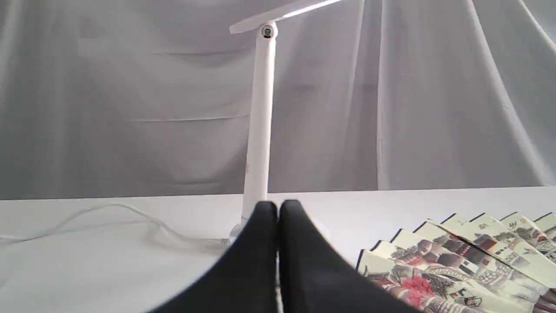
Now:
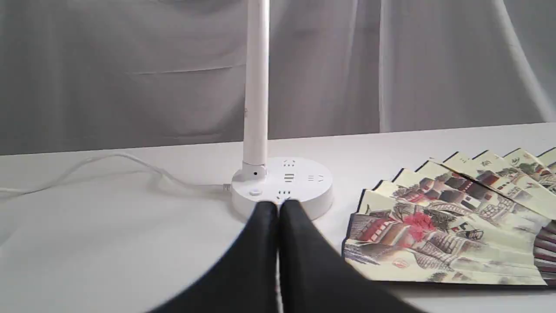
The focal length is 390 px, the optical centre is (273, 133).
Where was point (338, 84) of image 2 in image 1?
[337, 139]
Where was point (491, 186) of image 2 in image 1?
[489, 250]
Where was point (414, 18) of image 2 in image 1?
[411, 79]
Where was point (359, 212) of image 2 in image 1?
hidden
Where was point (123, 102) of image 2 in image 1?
[125, 148]
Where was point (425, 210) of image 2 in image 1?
[423, 274]
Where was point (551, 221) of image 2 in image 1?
[549, 289]
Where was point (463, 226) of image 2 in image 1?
[461, 292]
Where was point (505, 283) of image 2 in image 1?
out of view
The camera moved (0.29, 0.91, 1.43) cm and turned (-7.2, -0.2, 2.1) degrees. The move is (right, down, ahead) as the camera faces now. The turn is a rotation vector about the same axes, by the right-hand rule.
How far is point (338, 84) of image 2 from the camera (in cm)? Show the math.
In image 1: (337, 139)
Lens distortion: small
With the camera's turn undone = (337, 139) rotated by (7.2, 0.2, -2.1) degrees = (338, 87)
Shift in y = 87 − 84 = 3 px, too small to triangulate
Estimated depth ≈ 149.1 cm
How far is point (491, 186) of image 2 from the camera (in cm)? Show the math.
In image 1: (489, 250)
Lens distortion: small
With the camera's turn undone = (489, 250) rotated by (7.2, 0.2, -2.1) degrees = (488, 191)
Shift in y = 191 − 186 = 5 px, too small to triangulate
Estimated depth ≈ 55.2 cm
